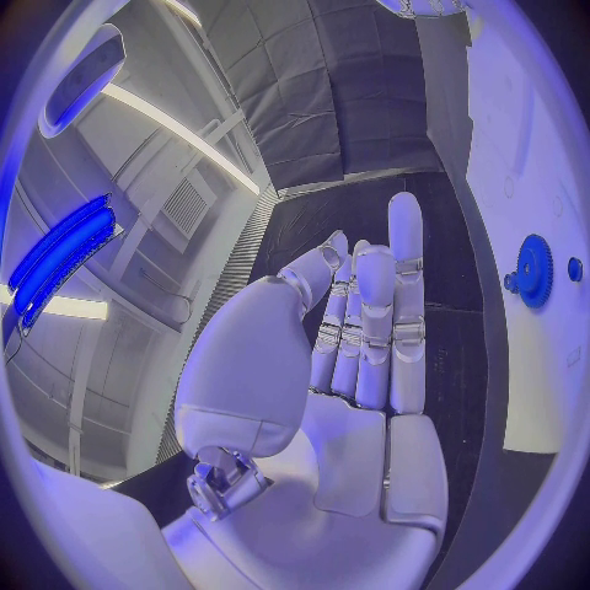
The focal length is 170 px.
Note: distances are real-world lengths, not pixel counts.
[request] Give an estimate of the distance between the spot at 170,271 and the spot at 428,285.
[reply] Approx. 7.2 feet.
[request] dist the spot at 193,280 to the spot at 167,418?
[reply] Approx. 3.9 feet.
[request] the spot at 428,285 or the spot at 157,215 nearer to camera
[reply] The spot at 428,285.
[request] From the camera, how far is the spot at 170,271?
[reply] Approx. 4.9 feet.
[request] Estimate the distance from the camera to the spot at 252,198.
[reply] Approx. 6.5 feet.
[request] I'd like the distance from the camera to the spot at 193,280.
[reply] Approx. 5.5 feet.
